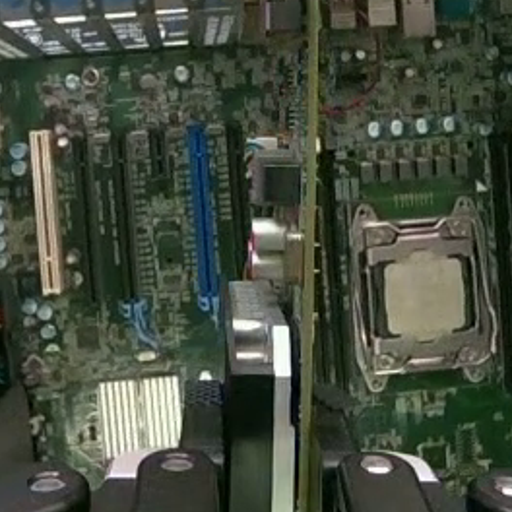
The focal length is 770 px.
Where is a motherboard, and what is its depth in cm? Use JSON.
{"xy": [127, 156], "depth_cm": 40.9}
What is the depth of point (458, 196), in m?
0.419
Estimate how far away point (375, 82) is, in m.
0.416
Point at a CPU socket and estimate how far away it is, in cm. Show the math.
Position in the image: (419, 303)
Edges: (416, 219), (429, 369)
Size in the image = √((429 - 416)² + (369 - 219)²) = 151 px
Physical size ≈ 8.3 cm
Depth = focal length × physical size / size in the image = 770 × 8.3 / 151 = 42.3 cm
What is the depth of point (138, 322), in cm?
40.0
